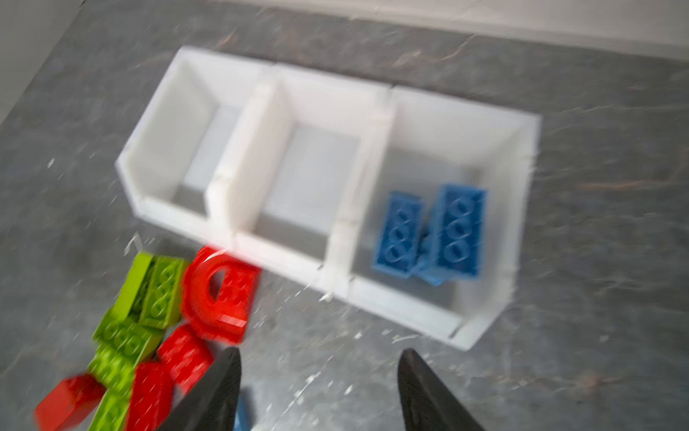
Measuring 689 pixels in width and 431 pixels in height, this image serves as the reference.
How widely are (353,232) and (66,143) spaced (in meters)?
0.462

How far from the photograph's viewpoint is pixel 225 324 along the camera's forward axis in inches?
10.05

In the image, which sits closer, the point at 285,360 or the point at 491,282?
the point at 491,282

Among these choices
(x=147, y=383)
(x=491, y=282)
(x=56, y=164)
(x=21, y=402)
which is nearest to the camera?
(x=491, y=282)

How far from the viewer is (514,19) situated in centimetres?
34.0

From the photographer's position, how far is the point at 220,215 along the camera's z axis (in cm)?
23.0

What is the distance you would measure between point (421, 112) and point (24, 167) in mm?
560

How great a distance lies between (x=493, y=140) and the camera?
0.246 meters

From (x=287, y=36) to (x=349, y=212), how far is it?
30.4 cm

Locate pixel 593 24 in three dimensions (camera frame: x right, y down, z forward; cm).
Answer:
(28.3, -20.6, 32.3)

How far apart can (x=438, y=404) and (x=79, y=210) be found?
0.458 m

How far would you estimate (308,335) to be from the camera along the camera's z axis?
26.0 centimetres

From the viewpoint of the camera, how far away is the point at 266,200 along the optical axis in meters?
0.296

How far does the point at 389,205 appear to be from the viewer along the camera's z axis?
0.236m

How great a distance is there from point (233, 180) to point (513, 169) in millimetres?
230

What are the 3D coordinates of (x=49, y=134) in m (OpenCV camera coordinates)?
(-0.456, -0.118, 0.357)

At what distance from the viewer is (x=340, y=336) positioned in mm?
258

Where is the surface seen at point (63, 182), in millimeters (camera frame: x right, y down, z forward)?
(-400, -44, 332)

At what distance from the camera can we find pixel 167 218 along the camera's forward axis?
26.2 cm

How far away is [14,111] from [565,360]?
80.0 centimetres

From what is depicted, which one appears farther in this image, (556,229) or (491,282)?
(556,229)

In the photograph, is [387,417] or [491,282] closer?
[491,282]

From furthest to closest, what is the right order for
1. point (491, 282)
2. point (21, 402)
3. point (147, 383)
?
point (21, 402) > point (147, 383) > point (491, 282)
